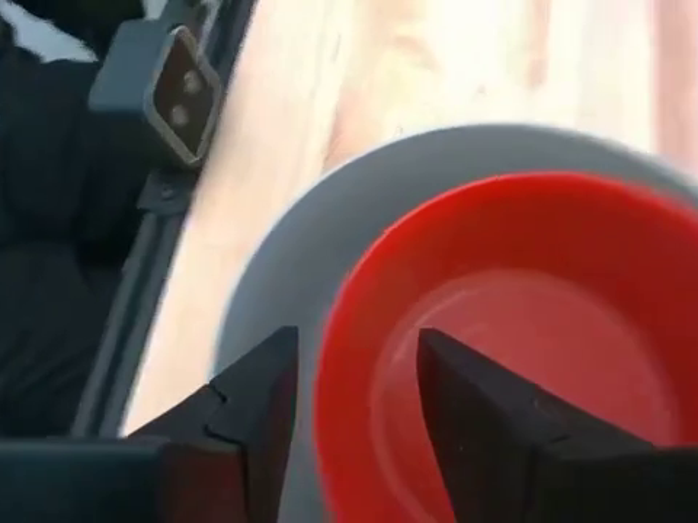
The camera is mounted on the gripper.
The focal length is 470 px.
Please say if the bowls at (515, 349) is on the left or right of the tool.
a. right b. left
a
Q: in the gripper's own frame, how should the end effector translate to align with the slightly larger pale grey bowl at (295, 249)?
left 1.9 cm, up 0.8 cm
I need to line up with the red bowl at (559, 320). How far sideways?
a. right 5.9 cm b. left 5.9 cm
a
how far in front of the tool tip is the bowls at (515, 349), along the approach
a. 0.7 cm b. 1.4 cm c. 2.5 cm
c
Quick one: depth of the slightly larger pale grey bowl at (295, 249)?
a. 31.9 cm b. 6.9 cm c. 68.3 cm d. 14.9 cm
d
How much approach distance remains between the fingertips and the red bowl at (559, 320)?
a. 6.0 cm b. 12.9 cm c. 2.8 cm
c
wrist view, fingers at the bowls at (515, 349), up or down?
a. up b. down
b
